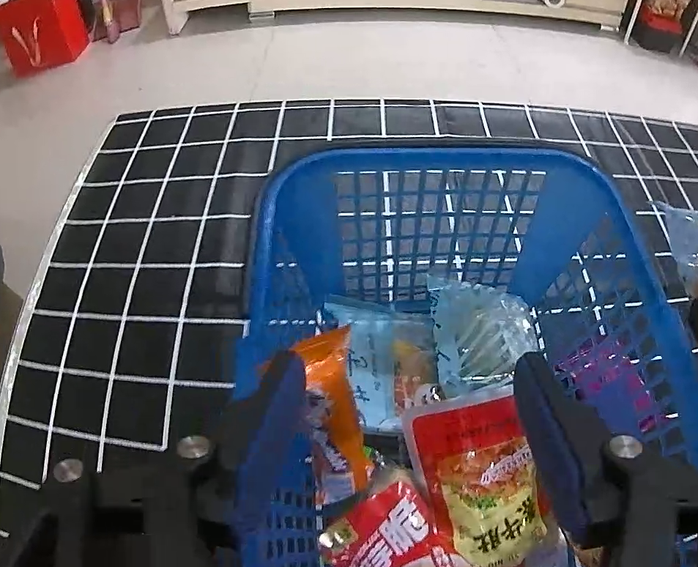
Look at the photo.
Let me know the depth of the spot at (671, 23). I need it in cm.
118.4 cm.
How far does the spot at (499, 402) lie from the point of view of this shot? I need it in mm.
The depth is 214 mm.
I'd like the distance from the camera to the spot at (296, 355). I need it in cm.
Approximately 11.6 cm.
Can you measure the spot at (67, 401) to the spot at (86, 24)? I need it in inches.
About 72.2 in.
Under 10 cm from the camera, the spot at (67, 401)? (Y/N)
N
